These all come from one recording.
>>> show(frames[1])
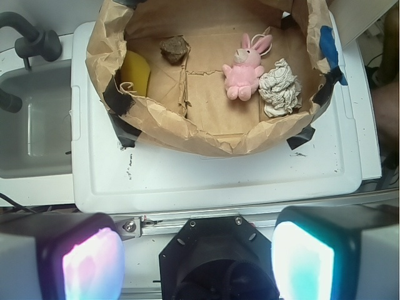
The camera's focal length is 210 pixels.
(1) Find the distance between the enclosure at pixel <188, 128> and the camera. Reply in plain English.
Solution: About 0.165 m from the camera.
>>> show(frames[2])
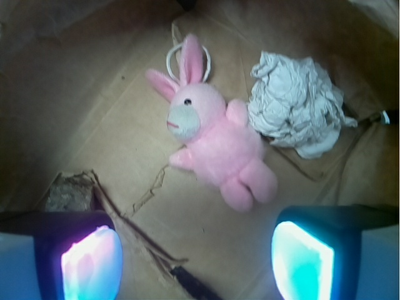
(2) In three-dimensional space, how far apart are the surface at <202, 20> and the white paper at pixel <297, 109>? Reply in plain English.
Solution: Roughly 0.101 m in a straight line.
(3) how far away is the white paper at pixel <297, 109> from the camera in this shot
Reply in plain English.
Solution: Its depth is about 0.107 m.
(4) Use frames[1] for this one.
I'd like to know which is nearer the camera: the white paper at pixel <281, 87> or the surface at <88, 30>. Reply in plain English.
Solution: The nearer one is the white paper at pixel <281, 87>.
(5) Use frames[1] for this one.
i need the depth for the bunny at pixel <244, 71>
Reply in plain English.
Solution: 0.260 m.
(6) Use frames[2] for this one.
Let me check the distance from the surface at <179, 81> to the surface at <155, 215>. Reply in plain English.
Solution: My estimate is 0.091 m.
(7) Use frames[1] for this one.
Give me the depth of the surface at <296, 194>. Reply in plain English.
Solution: About 0.278 m.
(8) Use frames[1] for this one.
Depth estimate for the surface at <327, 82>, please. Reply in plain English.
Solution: Approximately 0.168 m.
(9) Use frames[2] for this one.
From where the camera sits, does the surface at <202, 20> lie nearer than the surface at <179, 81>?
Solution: No.
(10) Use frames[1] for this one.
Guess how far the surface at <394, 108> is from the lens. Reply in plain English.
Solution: The surface at <394, 108> sits about 0.341 m away.
